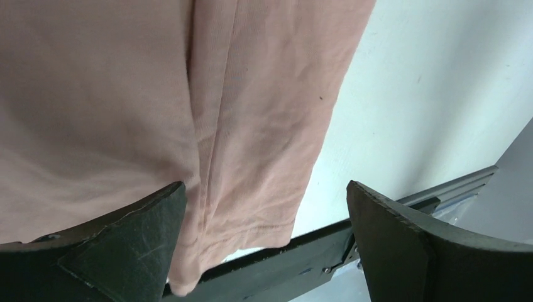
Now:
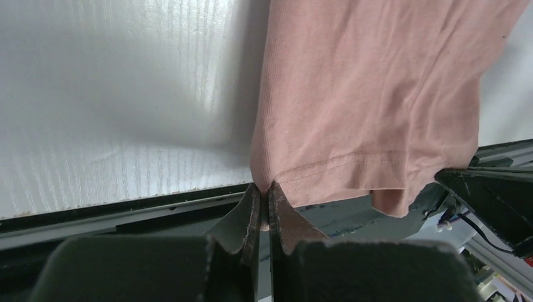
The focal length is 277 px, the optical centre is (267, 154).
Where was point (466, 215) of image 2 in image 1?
hidden
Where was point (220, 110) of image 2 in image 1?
out of view
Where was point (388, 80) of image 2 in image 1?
hidden
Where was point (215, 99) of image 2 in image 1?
out of view
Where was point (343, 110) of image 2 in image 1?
hidden
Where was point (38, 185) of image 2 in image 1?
out of view
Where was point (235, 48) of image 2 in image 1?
out of view
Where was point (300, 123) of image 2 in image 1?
out of view
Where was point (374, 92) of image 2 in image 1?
hidden
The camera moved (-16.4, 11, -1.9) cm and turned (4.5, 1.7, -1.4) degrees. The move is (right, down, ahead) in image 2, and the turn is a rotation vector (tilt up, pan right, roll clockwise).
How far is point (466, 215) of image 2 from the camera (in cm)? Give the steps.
In image 1: hidden, so can't triangulate
Depth ≈ 42.7 cm
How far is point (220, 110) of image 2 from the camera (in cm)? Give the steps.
In image 1: out of view, so can't triangulate
Depth ≈ 13.9 cm
